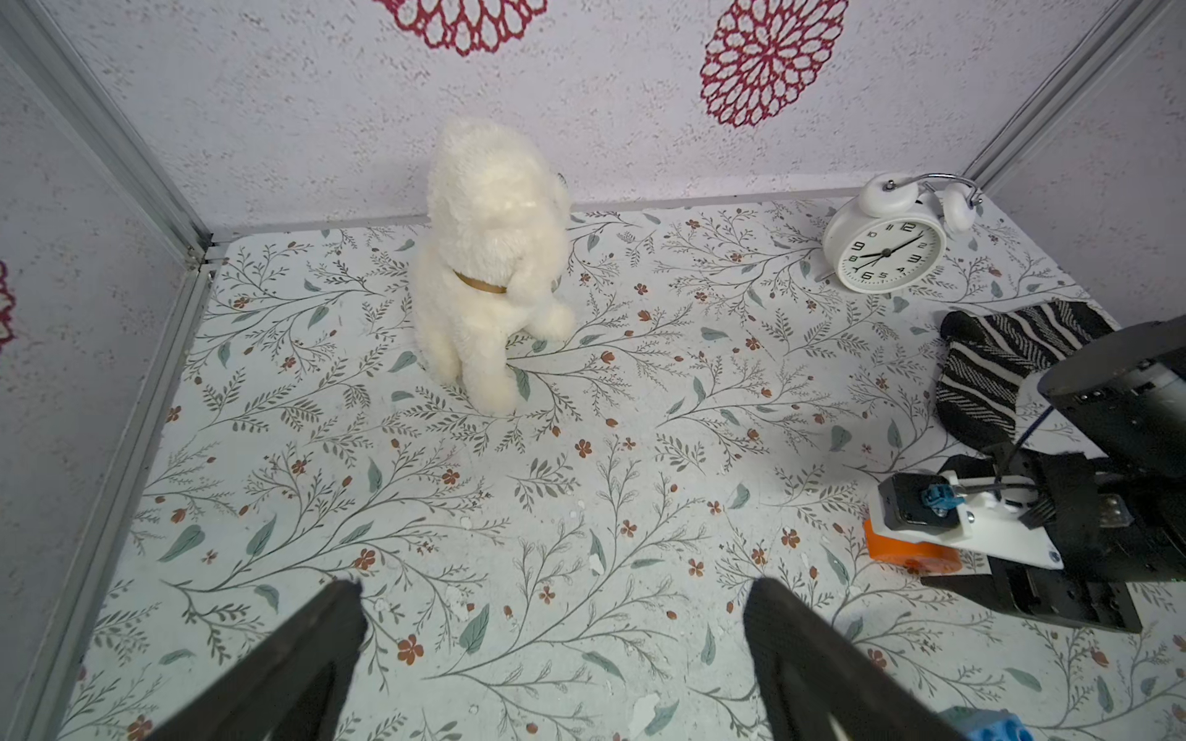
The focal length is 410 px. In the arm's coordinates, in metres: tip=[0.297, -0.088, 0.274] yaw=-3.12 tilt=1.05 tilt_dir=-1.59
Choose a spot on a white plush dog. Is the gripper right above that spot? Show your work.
White plush dog: pixel (492, 255)
Spot straight below the gripper: (540, 641)
Gap right in the picture ≈ -0.043 m
Gap up in the picture ≈ 0.213 m
Picture right, in the arm's axes = (cos(yaw), sin(yaw)) = (cos(-3.12), sin(-3.12)) = (-1.000, -0.022)
Picture up, in the arm's axes = (-sin(yaw), cos(yaw)) = (0.022, -1.000)
Move = gap right * picture right + gap up * picture up = -0.043 * (-1.000, -0.022) + 0.213 * (0.022, -1.000) = (0.048, -0.212) m
Goal = tip + move = (0.297, -0.088) + (0.048, -0.212) = (0.345, -0.300) m
Length of the move = sqrt(0.048^2 + (-0.212)^2) = 0.217 m
Lined up (within 0.02 m)? 0.217 >= 0.02, so no
